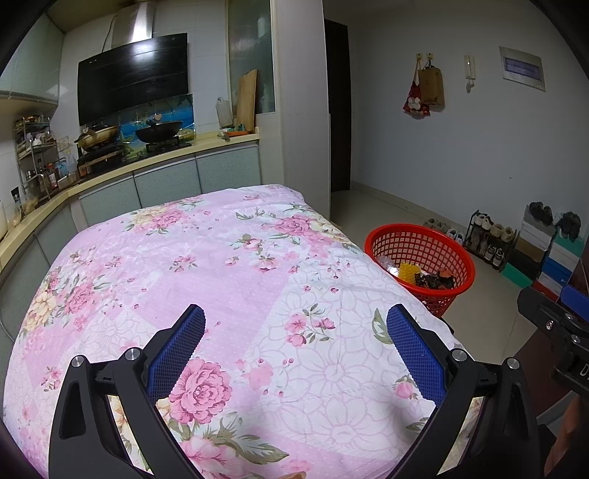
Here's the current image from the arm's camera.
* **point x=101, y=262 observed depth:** 0.324 m
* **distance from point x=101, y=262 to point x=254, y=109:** 1.238 m
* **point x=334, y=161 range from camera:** 2.376 m
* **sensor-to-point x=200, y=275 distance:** 0.300 m
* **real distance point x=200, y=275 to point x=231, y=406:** 0.195 m
